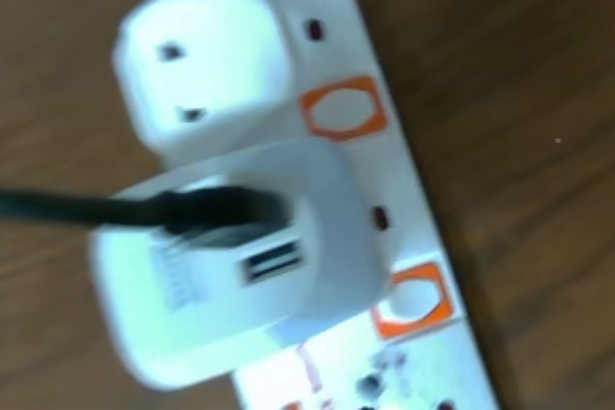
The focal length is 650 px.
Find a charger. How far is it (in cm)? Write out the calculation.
Position in the image: (216, 298)
Edge pixels: (104, 303), (369, 215)
Size in the image = sqrt((369 - 104)^2 + (303 - 215)^2) = 279 px
Real size ≈ 6.6 cm
Depth = focal length * real size / size in the image = 650 * 6.6 / 279 = 15.4 cm
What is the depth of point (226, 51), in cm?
17.8
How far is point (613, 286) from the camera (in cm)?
18.7
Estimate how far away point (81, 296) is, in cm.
21.7
